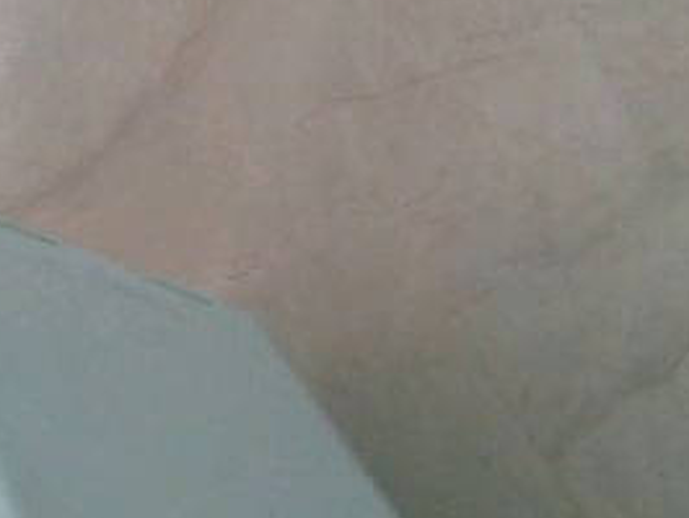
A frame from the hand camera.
### Let me check the distance from the spot at pixel (496,151) to the spot at pixel (534,467). I need it in centimeters.
7.5 centimeters.

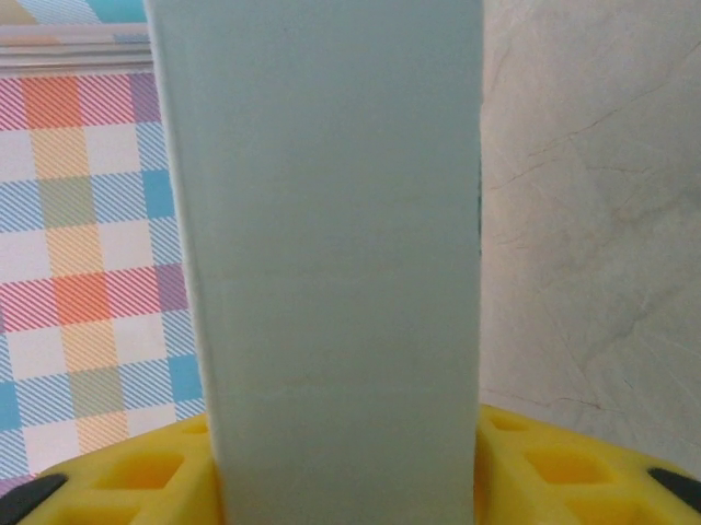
### Let me check the distance from the spot at pixel (278,276) to the paper box at pixel (329,241). I need it in centimeters.
0.9 centimeters.

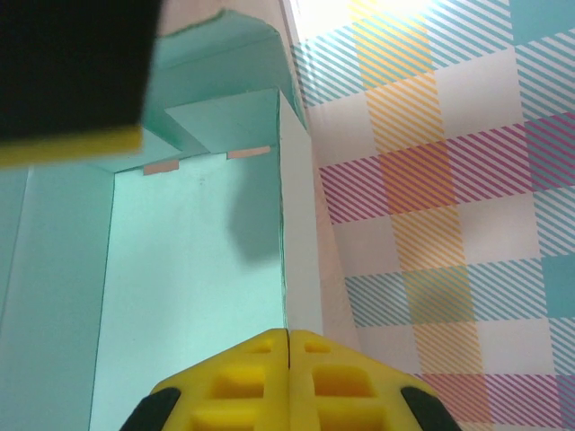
### Let me check the distance from the spot at pixel (506,35) to the paper box at pixel (188,261). I need it in centimeters.
45.6 centimeters.

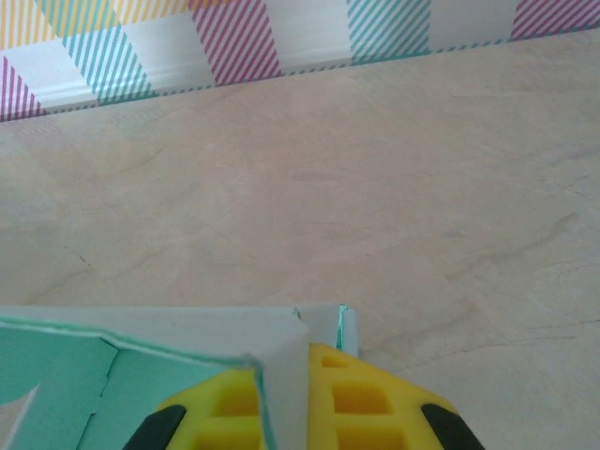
### Let me check the distance from the spot at pixel (296,183) to the spot at pixel (406,398). I need it in centimeters.
24.5 centimeters.

